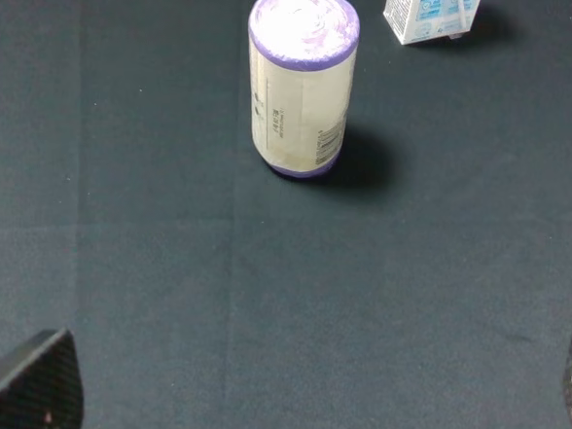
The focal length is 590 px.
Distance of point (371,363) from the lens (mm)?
Estimated at 360 mm.
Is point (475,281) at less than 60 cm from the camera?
Yes.
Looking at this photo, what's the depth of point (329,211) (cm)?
41 cm, roughly.
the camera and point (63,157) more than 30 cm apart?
Yes.
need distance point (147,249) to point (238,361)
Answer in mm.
I'd say 99 mm.
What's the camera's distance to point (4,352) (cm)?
I'd say 36 cm.
